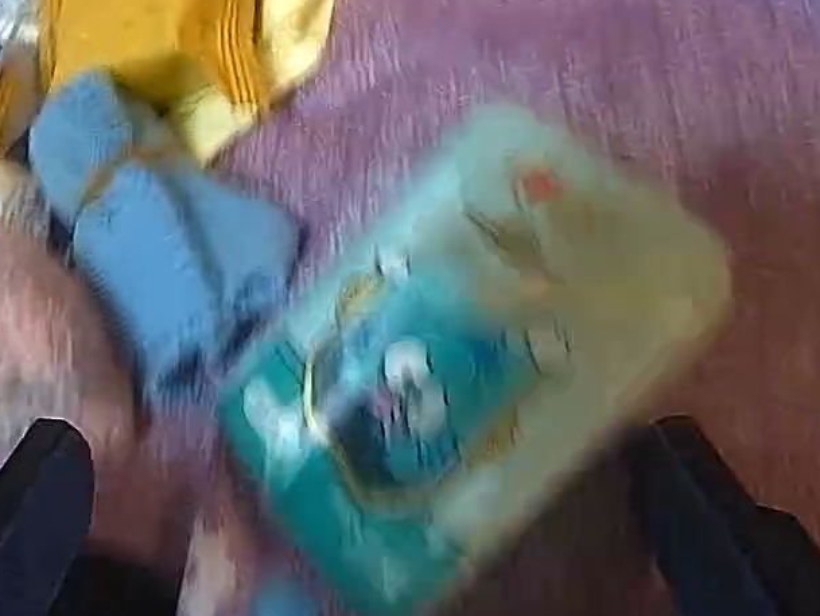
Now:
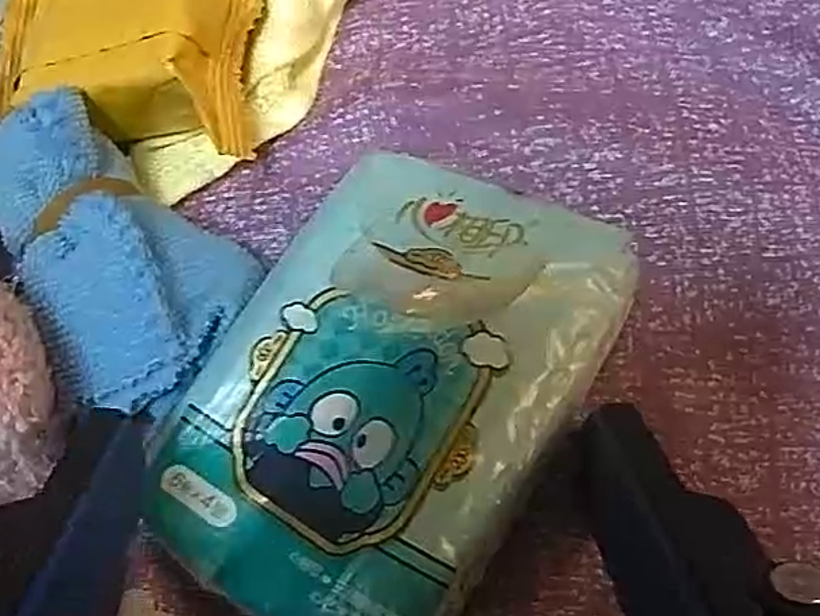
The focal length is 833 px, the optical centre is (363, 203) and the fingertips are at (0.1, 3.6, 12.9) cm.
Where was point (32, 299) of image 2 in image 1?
[84, 268]
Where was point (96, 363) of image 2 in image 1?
[143, 316]
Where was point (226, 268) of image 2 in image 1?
[252, 220]
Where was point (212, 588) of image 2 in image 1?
[270, 514]
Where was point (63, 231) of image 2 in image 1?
[105, 201]
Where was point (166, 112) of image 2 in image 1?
[192, 74]
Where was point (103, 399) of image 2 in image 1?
[150, 348]
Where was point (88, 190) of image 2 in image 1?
[124, 162]
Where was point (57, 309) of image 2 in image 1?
[107, 273]
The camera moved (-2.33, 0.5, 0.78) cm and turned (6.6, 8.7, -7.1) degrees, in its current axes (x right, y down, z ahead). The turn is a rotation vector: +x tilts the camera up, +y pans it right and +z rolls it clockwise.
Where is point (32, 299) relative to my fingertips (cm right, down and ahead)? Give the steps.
Same point in image 1: (84, 268)
Lens distortion: large, but it mostly cancels out here
Without the rotation = (84, 268) rotated by (-6.6, -8.7, 7.1) degrees = (-83, 327)
Shift in x = -83 - 32 = -115 px
Pixels from centre = -83 - 363 = -446 px
Depth = (focal length × move right - pixels from centre × move ahead) / shift = (833 × (-2.33) - (-446) × 0.78) / (-115) = (-1940.89 - (-347.88)) / (-115) = -1593.01 / (-115) = 13.9 cm
Right of the camera ≈ -5.8 cm
Down from the camera ≈ 1.7 cm
Offset = (right, down, depth) - fingertips = (-5.8, 1.7, 13.9) - (0.1, 3.6, 12.9) = (-5.9, -1.9, 1.0) cm
If I closed now, would that point be between the fingertips? no
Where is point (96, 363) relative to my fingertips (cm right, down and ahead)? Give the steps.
Same point in image 1: (143, 316)
Lens distortion: small
Without the rotation = (143, 316) rotated by (-6.6, -8.7, 7.1) degrees = (-25, 386)
Shift in x = -25 - 96 = -121 px
Pixels from centre = -25 - 363 = -388 px
Depth = (focal length × move right - pixels from centre × move ahead) / shift = (833 × (-2.33) - (-388) × 0.78) / (-121) = (-1940.89 - (-302.64)) / (-121) = -1638.25 / (-121) = 13.5 cm
Right of the camera ≈ -4.6 cm
Down from the camera ≈ 2.7 cm
Offset = (right, down, depth) - fingertips = (-4.6, 2.7, 13.5) - (0.1, 3.6, 12.9) = (-4.7, -0.9, 0.6) cm
If I closed now, would that point be between the fingertips? maybe
